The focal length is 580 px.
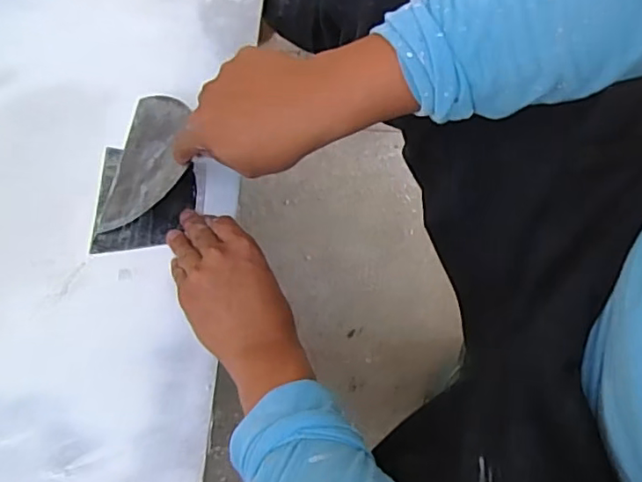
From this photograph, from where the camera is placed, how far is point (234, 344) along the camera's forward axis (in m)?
0.44

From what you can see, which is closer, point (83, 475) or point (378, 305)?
point (83, 475)

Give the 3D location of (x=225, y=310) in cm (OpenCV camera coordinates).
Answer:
(-7.4, 5.4, 44.5)

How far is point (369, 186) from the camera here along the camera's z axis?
92.7 centimetres

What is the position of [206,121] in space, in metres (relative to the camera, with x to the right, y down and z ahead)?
(-0.081, -0.084, 0.408)

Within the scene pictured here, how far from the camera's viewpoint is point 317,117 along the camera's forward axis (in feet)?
1.21

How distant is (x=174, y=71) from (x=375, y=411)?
0.52m

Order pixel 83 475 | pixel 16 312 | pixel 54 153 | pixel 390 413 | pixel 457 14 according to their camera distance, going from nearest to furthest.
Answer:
1. pixel 457 14
2. pixel 83 475
3. pixel 16 312
4. pixel 54 153
5. pixel 390 413

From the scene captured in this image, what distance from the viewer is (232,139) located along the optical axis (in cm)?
40.0

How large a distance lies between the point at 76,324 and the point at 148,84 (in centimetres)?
25.5

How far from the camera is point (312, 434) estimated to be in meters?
0.35

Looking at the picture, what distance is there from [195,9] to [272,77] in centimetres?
30.8

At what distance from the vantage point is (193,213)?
1.747 ft

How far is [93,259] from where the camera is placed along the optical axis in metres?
0.52

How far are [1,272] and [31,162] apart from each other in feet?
0.37

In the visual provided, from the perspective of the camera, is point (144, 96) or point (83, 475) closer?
point (83, 475)

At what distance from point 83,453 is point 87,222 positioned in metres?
0.20

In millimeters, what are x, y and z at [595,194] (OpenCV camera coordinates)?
(190, -32, 399)

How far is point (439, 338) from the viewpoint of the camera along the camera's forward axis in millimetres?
857

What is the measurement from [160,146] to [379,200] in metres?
0.46

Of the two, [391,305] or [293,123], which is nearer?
[293,123]

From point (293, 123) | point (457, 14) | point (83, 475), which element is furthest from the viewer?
point (83, 475)

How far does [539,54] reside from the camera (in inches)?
13.04
